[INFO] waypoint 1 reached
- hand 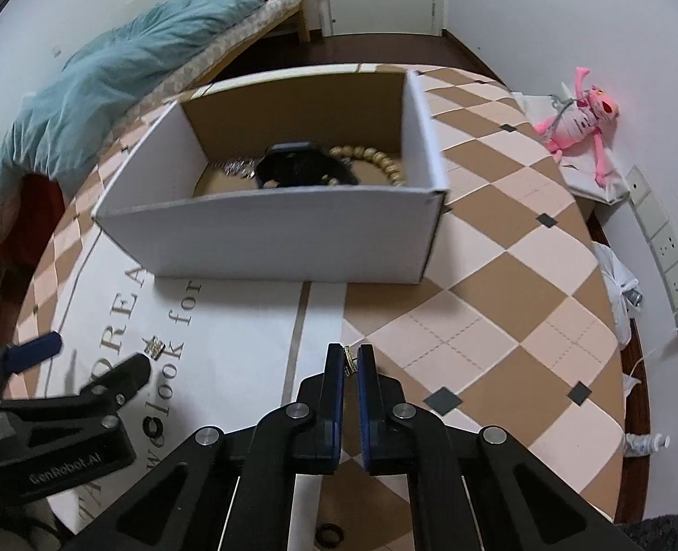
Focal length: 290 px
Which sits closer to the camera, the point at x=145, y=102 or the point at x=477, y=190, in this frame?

The point at x=477, y=190

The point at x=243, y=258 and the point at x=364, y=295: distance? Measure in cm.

About 6.7 cm

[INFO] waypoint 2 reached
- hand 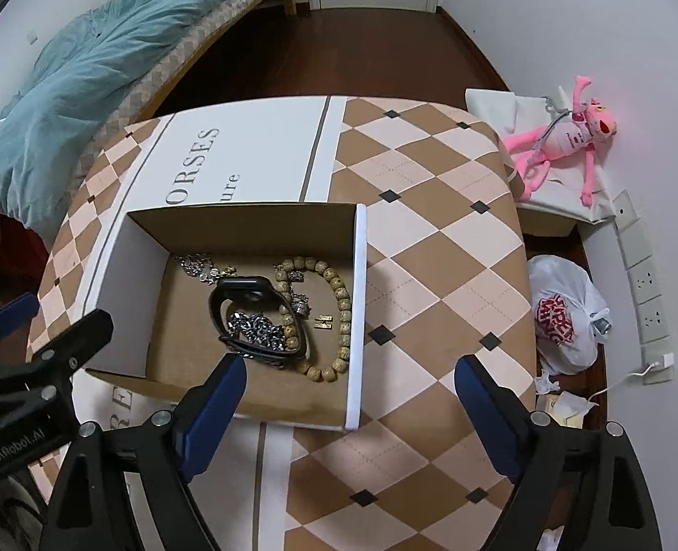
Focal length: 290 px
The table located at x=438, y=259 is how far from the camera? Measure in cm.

About 22.3 cm

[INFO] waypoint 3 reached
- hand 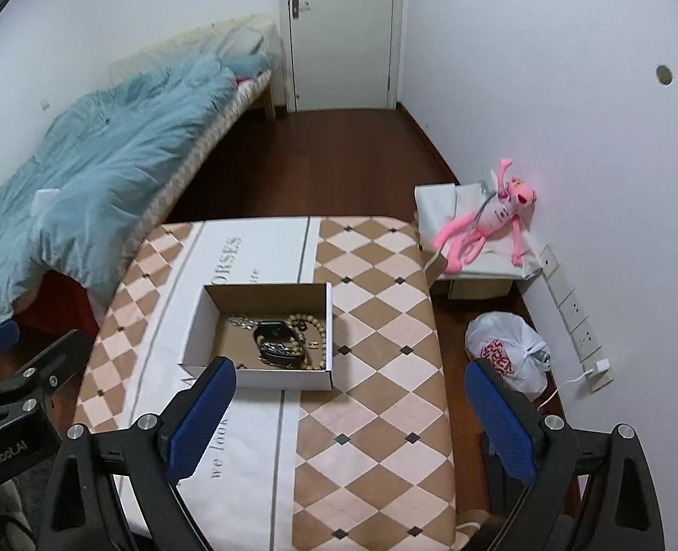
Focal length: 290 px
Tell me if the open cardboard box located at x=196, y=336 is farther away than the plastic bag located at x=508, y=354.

No

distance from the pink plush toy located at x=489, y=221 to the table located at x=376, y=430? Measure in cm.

About 76.7 cm

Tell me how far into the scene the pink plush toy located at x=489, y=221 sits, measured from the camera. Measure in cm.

About 83.3 cm

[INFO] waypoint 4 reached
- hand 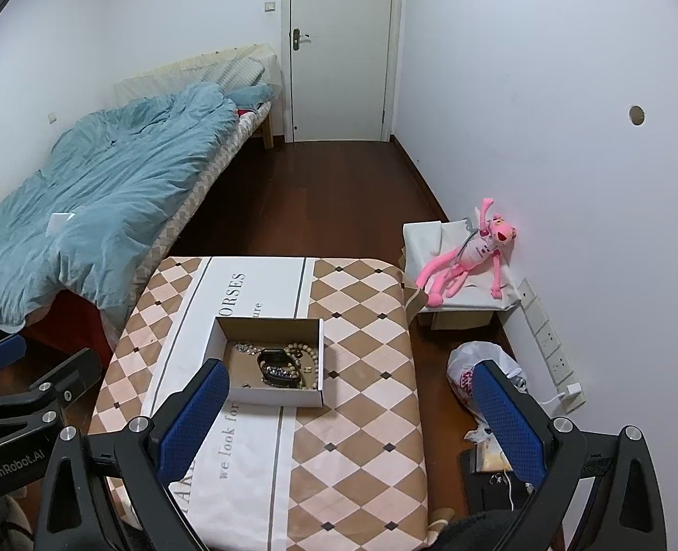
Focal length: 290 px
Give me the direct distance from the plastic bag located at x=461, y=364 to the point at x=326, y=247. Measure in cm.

About 82.4 cm

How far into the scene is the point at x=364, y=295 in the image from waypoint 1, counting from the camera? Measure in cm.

About 15.8 cm

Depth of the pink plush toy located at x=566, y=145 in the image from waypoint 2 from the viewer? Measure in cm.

About 50.7 cm

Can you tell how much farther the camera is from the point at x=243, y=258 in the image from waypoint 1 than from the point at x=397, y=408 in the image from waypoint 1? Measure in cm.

About 7.5 cm

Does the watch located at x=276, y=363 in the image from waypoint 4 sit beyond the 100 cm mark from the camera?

No

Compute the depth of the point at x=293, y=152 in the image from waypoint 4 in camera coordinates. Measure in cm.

About 225.1 cm

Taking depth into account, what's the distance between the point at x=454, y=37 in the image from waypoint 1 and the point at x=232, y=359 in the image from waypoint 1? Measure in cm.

About 236.9 cm

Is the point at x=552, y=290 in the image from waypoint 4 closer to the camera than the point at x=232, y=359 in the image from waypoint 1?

No

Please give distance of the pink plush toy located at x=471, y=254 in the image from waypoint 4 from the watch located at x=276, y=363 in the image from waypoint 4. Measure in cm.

About 76.5 cm

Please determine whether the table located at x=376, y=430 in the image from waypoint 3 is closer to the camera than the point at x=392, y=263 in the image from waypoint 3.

Yes

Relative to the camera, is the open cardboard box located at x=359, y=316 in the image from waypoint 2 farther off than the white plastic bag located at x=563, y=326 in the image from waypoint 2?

No

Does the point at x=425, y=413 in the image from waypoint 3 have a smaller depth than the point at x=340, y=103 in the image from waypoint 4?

Yes

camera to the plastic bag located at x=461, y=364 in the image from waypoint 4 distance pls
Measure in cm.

About 81.9 cm

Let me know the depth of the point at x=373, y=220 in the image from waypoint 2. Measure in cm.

About 23.9 cm

